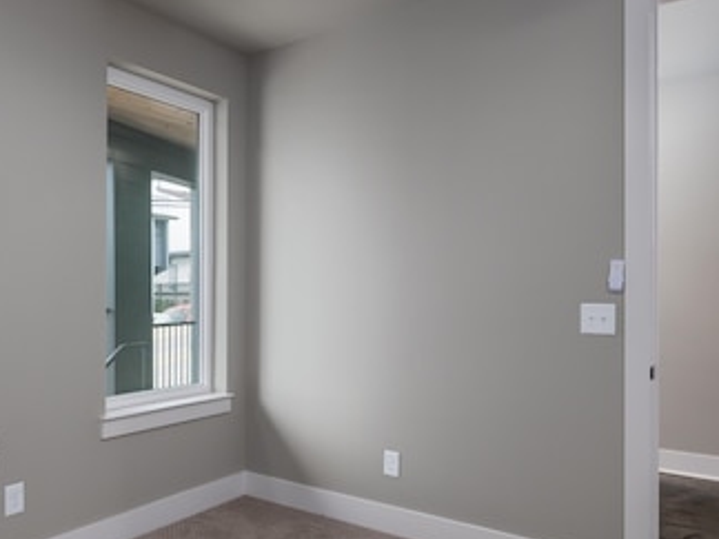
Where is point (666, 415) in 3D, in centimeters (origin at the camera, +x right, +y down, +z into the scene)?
(204, 99, 472)

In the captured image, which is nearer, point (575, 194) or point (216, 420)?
point (575, 194)

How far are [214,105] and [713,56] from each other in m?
3.08

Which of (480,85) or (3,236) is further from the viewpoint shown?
(480,85)

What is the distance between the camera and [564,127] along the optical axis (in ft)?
9.42

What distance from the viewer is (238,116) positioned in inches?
147

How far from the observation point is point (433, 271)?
10.4ft

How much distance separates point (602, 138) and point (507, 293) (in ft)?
2.44

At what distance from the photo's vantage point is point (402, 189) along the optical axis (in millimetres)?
3280

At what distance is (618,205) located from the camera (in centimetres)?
274

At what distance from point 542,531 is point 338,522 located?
1.03 metres

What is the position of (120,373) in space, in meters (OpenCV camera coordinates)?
(-1.20, 0.52, 3.14)

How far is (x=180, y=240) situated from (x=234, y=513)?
59.5 inches

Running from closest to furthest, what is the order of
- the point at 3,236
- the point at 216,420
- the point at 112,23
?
the point at 3,236
the point at 112,23
the point at 216,420

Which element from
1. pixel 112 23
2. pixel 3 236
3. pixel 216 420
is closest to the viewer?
pixel 3 236

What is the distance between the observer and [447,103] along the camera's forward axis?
3.16 metres

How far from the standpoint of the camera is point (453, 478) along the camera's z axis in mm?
3097

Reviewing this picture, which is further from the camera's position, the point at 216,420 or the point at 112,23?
the point at 216,420

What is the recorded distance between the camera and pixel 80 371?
277 centimetres

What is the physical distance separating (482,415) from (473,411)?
4cm

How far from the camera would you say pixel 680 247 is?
186 inches

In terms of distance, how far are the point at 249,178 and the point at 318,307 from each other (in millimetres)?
888

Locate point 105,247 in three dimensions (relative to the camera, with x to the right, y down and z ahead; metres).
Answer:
(-1.20, -0.10, 2.94)
